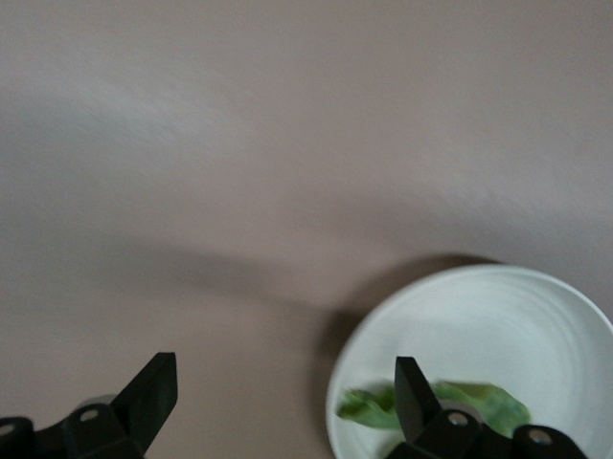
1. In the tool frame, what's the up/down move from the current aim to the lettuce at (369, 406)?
Moving 6.3 cm down aligns it.
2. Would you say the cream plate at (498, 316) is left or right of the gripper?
Right!
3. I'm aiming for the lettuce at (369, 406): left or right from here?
Right, as far as I can tell.
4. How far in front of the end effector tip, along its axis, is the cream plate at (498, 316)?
Roughly 8.9 cm ahead of the tips.
